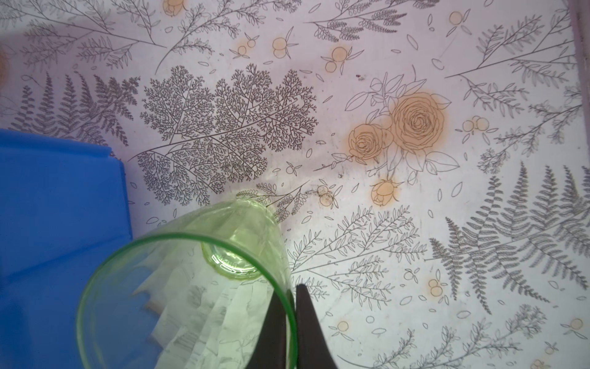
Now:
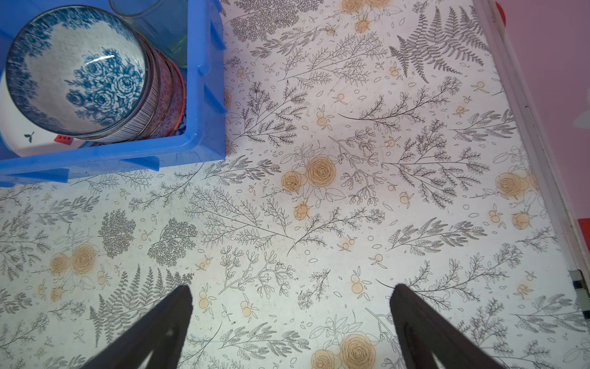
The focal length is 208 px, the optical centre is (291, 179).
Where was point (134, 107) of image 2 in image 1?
out of view
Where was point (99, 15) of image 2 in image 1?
out of view
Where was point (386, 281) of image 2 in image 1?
out of view
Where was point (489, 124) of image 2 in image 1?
out of view
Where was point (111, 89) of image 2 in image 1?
out of view
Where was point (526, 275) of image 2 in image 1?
out of view
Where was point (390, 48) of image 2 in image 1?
[432, 242]
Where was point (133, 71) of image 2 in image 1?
out of view
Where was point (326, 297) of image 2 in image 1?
out of view
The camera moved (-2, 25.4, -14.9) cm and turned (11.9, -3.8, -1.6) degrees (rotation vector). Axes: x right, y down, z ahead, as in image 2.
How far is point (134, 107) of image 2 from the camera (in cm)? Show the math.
In image 1: out of view, so can't triangulate
Depth by eye ≈ 19.1 cm
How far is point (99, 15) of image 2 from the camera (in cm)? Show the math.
In image 1: out of view, so can't triangulate
Depth by eye ≈ 19.8 cm
